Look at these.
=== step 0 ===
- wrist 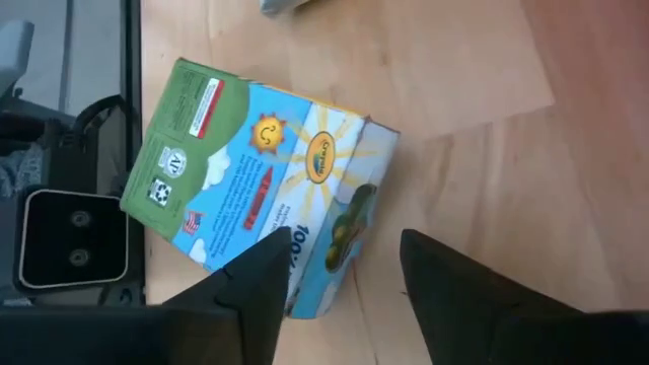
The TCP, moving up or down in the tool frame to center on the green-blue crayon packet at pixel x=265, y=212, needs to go 0.8cm up.
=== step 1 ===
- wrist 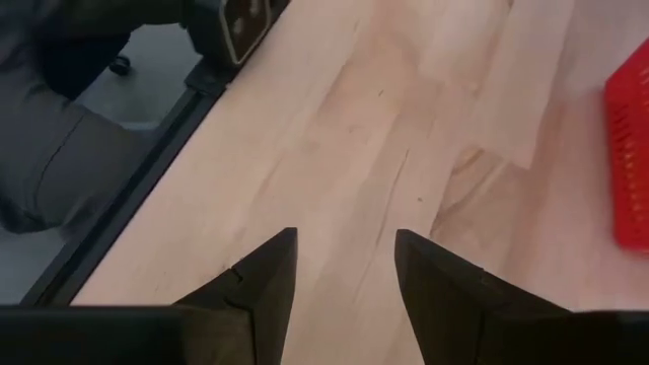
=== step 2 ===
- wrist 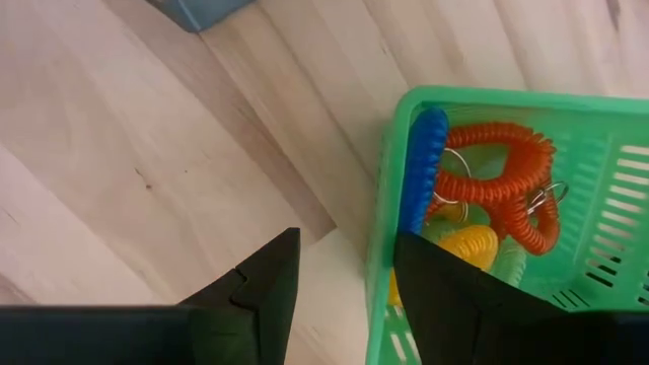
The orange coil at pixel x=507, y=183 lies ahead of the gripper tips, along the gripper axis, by 2.9cm.
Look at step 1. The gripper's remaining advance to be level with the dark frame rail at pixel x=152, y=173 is 7.9cm.
